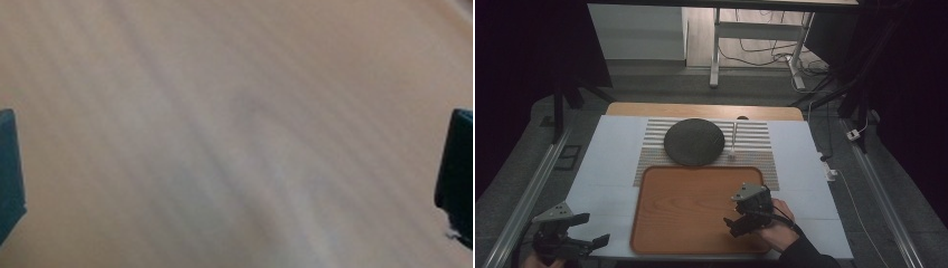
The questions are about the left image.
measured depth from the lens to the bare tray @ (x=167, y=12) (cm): 16.3
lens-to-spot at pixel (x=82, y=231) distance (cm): 13.5
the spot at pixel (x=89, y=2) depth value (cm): 15.6
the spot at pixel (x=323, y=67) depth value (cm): 17.4
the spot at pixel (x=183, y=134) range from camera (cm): 15.2
